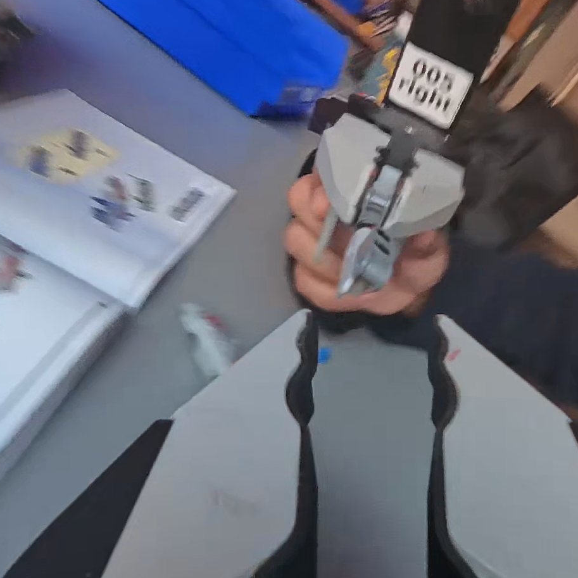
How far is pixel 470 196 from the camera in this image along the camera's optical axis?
0.229 metres

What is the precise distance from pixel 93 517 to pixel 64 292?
0.155m

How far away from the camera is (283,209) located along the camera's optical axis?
1.493ft

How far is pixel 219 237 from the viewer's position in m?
0.365

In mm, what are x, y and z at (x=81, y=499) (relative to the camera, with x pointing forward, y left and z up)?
(81, 31, -33)

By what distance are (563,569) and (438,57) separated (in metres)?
0.276

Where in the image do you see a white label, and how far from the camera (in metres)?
(432, 85), 0.290 metres

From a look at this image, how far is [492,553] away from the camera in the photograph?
0.202 feet

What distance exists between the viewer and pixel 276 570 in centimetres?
6.5

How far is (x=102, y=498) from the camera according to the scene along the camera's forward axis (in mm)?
80

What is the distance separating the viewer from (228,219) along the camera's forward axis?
390 millimetres

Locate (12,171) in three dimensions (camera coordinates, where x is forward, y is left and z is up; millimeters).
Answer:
(300, 135, 55)

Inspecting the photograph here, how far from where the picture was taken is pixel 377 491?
0.798 ft
